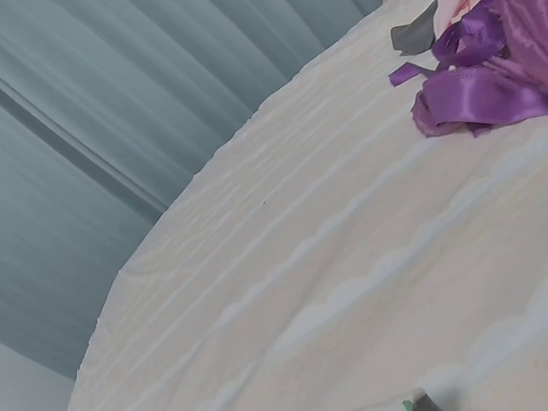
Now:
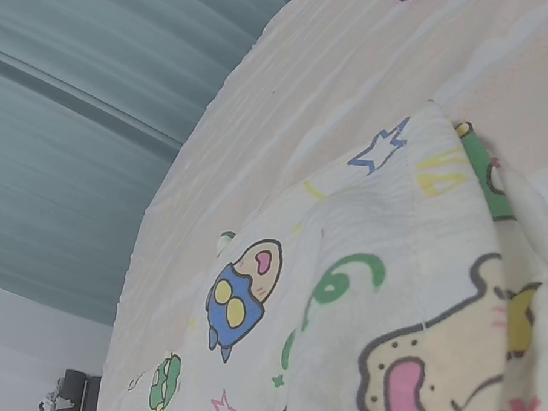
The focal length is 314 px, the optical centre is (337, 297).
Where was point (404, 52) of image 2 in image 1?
[435, 233]
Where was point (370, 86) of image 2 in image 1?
[388, 272]
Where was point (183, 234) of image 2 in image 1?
[151, 343]
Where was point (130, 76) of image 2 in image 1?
[122, 129]
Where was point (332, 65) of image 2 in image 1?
[337, 204]
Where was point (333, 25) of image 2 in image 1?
[337, 137]
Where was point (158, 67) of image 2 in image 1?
[151, 126]
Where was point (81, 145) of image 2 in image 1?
[63, 191]
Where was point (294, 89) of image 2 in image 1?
[288, 215]
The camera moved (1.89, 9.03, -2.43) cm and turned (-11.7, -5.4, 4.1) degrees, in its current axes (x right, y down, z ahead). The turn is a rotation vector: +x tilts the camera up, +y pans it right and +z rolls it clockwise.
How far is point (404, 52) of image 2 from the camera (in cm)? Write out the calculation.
Match in image 1: (435, 233)
Lens distortion: too large to triangulate
Estimated depth ≈ 17.0 cm
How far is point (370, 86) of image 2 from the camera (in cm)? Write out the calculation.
Match in image 1: (388, 272)
Lens distortion: too large to triangulate
Estimated depth ≈ 18.4 cm
